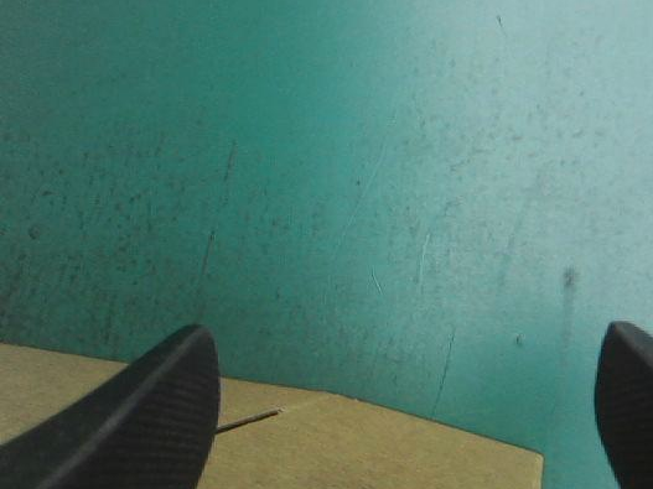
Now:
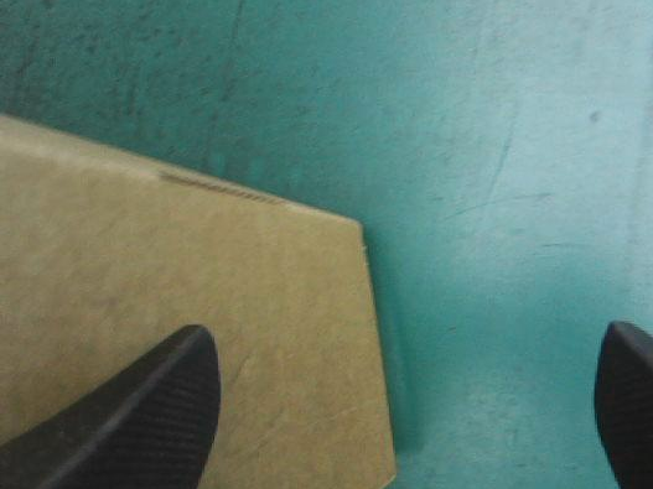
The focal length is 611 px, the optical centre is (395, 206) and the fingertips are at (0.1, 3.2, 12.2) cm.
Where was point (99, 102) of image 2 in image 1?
[78, 328]
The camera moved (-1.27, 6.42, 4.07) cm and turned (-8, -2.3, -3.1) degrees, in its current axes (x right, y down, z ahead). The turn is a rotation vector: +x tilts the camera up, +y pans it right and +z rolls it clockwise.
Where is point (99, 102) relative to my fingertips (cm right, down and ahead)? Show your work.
Same point in image 1: (78, 328)
Lens distortion: small
Without the rotation = (78, 328) rotated by (8, 2.3, 3.1) degrees = (110, 224)
Parallax in y = 224 - 102 = 122 px
Pixels from centre = 224 - 206 = 18 px
Depth = (focal length * move down - pixels from centre * move ahead) / parallax = (611 * 6.42 - 18 * 4.07) / 122 = (3922.62 - 73.26) / 122 = 3849.36 / 122 = 31.6 cm
Right of the camera ≈ -15.1 cm
Down from the camera ≈ -5.3 cm
Offset = (right, down, depth) - fingertips = (-15.1, -5.3, 31.6) - (0.1, 3.2, 12.2) = (-15.2, -8.5, 19.4) cm
If I closed now, would that point be between the fingertips? no
